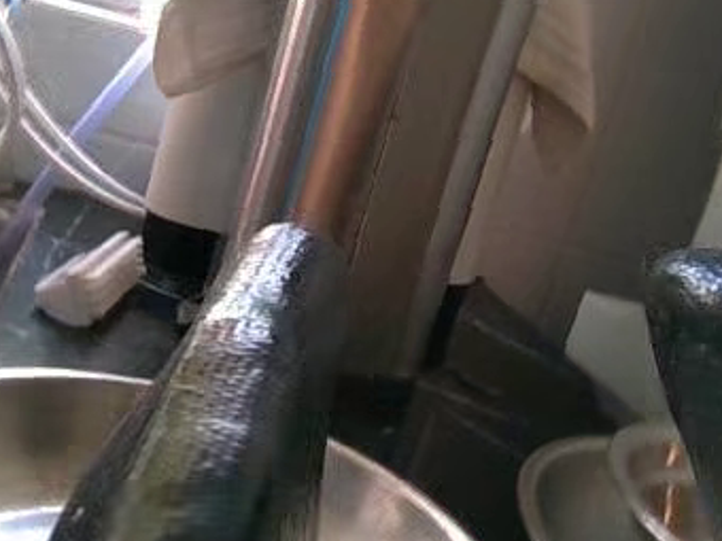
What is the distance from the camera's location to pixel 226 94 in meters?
0.47

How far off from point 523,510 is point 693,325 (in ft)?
0.66

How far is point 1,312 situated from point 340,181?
6.54 inches

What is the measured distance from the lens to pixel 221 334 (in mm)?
70

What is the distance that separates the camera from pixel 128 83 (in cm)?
56.1

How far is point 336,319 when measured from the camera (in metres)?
0.10

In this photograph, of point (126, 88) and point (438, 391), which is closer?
point (438, 391)

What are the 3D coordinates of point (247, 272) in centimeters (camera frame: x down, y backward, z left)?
(0.0, -8.3, 1.1)

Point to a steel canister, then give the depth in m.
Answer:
(406,94), 0.381 m

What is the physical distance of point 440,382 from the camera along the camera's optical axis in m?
0.46

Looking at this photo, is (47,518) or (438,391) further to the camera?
(438,391)

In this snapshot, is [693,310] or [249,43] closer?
[693,310]

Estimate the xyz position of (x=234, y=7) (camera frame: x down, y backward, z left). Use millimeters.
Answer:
(-143, -452, 69)

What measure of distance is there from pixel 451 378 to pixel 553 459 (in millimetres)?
151

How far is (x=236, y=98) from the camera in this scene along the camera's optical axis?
470 mm

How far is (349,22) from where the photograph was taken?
0.37 metres

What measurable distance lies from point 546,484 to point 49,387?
17.5 cm

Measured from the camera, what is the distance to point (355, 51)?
1.229 feet
